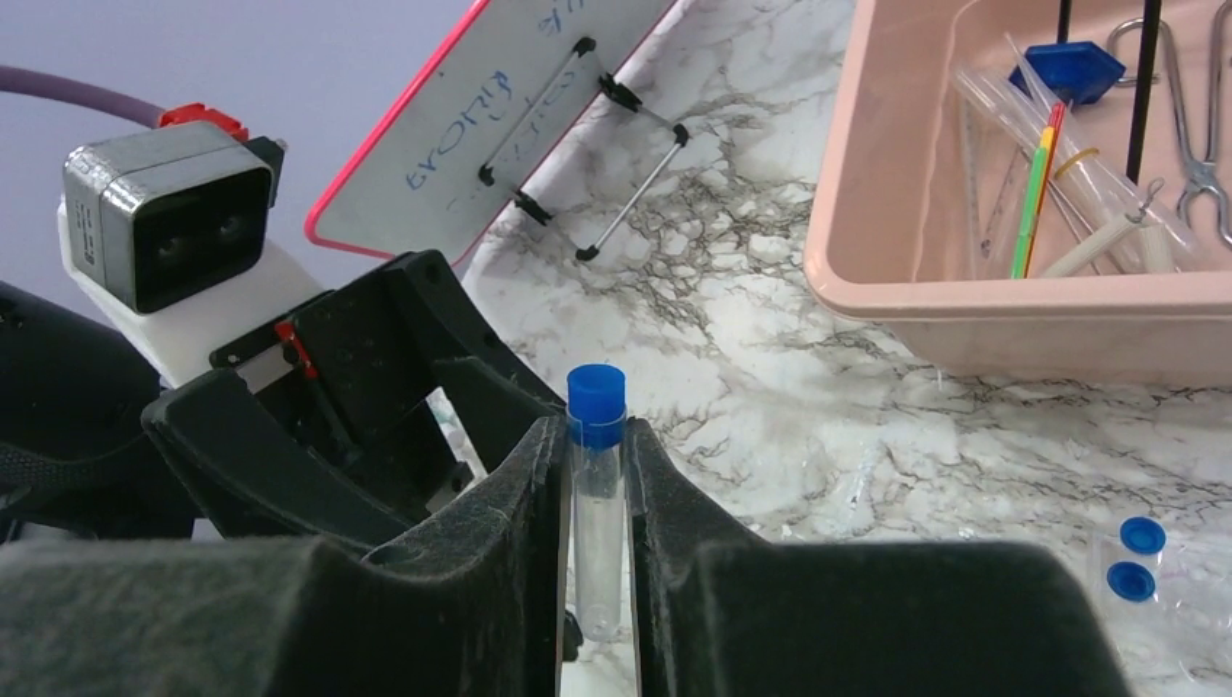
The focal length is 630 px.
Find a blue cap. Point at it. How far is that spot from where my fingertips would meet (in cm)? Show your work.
Where the fingertips would meet: at (597, 432), depth ≈ 14.9 cm
Blue cap: at (596, 381), depth ≈ 13.5 cm
Forward = object depth - fingertip depth = 13.5 - 14.9 = -1.4 cm
Right of the fingertips ≈ 0.0 cm
Down from the fingertips ≈ -1.3 cm
Straight-line distance = √(forward² + right² + down²) = √((-1.4)² + 0.0² + (-1.3)²) = 1.9 cm
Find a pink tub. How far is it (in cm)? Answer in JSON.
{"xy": [1139, 318], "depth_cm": 20.4}
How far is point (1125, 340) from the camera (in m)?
0.243
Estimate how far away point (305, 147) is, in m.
0.643
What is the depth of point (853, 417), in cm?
39.3
